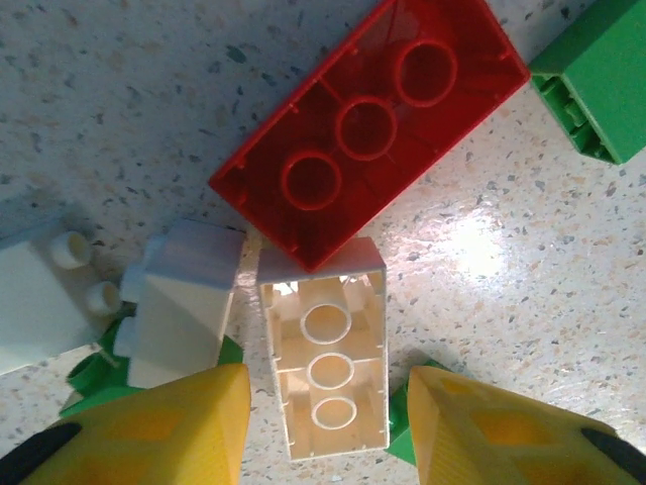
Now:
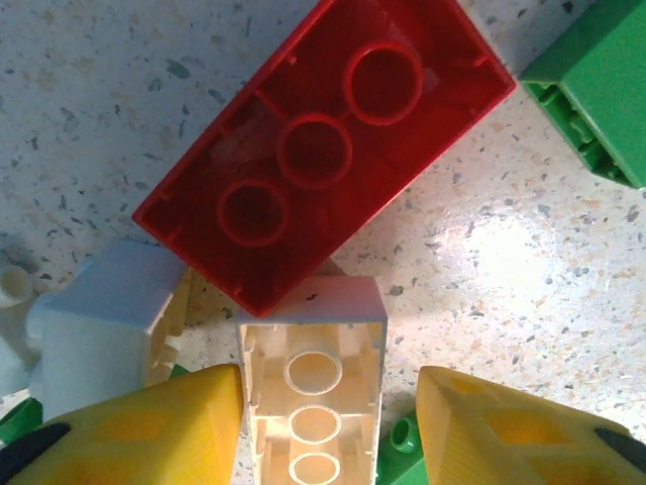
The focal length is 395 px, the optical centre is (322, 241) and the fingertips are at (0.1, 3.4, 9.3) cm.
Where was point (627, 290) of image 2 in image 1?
[605, 256]
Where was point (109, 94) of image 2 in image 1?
[172, 75]
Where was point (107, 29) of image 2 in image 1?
[175, 17]
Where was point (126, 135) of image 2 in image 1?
[185, 112]
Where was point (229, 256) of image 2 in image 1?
[285, 217]
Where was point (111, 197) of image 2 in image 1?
[166, 169]
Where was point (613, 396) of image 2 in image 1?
[590, 350]
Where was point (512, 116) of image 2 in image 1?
[516, 104]
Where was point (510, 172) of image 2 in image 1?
[513, 152]
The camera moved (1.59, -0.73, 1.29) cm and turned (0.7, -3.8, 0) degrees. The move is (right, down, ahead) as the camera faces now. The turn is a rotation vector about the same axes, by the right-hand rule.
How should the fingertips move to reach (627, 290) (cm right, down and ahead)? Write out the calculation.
In image 1: (605, 256)
Lens distortion: small
With the camera's turn undone = (605, 256) rotated by (-0.7, 3.8, 0) degrees = (647, 262)
Shift in y = 262 - 290 = -28 px
Pixels from centre = 262 - 241 = 21 px
Depth = (focal length * move down - pixels from centre * move ahead) / shift = (395 * (-0.73) - 21 * 1.29) / (-28) = (-288.35 - 27.09) / (-28) = -315.44 / (-28) = 11.3 cm
Right of the camera ≈ 8.9 cm
Down from the camera ≈ 1.4 cm
Offset = (right, down, depth) - fingertips = (8.9, 1.4, 11.3) - (0.1, 3.4, 9.3) = (8.8, -2.0, 2.0) cm
Would closing now pinch that exact spot? no
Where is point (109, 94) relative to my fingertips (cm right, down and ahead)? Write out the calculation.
In image 1: (172, 75)
Lens distortion: small
With the camera's turn undone = (172, 75) rotated by (-0.7, 3.8, 0) degrees = (202, 84)
Shift in x = 202 - 109 = 93 px
Pixels from centre = 202 - 322 = -120 px
Depth = (focal length * move right - pixels from centre * move ahead) / shift = (395 * 1.59 - (-120) * 1.29) / 93 = (628.05 - (-154.8)) / 93 = 782.85 / 93 = 8.4 cm
Right of the camera = (x - centre x) * depth / focal length = (109 - 322) * 8.4 / 395 = -4.5 cm
Down from the camera = (y - centre y) * depth / focal length = (94 - 241) * 8.4 / 395 = -3.1 cm
Offset = (right, down, depth) - fingertips = (-4.5, -3.1, 8.4) - (0.1, 3.4, 9.3) = (-4.6, -6.5, -0.9) cm
Would closing now pinch that exact spot? no
